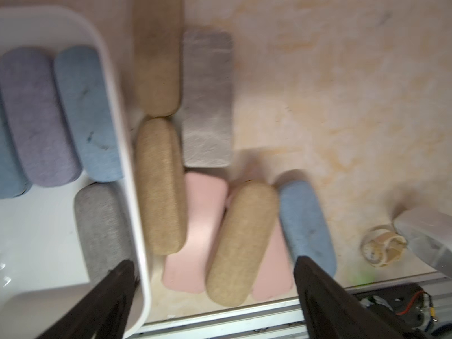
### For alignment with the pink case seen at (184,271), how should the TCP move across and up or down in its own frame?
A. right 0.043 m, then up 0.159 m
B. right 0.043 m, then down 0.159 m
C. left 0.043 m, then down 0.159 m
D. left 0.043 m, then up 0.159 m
C

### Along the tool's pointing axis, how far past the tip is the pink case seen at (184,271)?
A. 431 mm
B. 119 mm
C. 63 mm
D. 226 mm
B

